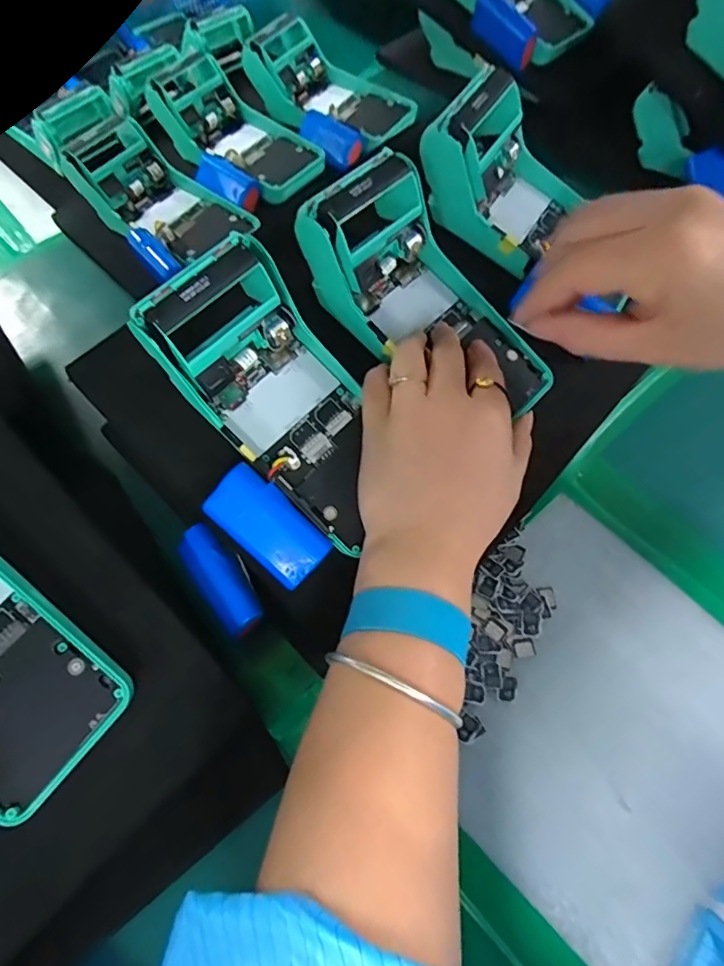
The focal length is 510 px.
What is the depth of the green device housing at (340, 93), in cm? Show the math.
Edges: (247, 39), (387, 142)
Physical size ≈ 17.5 cm
Size in the image = √((387 - 247)² + (142 - 39)²) = 174 px
Depth = focal length · physical size / size in the image = 510 · 17.5 / 174 = 51.3 cm
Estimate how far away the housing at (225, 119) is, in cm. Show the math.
Edges: (156, 73), (296, 193)
Physical size ≈ 17.8 cm
Size in the image = √((296 - 156)² + (193 - 73)²) = 184 px
Depth = focal length · physical size / size in the image = 510 · 17.8 / 184 = 49.3 cm
